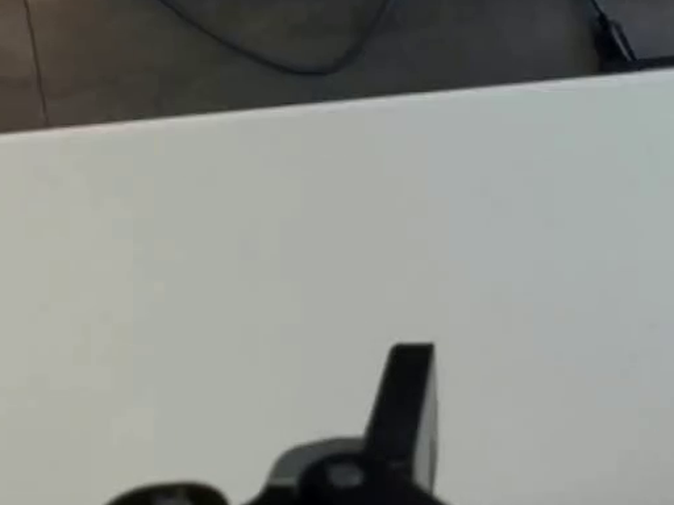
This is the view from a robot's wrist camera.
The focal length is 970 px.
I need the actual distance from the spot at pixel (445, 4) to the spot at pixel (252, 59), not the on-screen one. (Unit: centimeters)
Roughly 24cm
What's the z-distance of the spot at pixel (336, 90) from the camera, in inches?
Roughly 48in
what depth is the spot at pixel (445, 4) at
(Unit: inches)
Roughly 47in
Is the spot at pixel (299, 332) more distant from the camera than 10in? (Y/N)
Y
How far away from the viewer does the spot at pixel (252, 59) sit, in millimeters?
Roughly 1212mm
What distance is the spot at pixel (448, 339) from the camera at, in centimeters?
Roughly 34cm
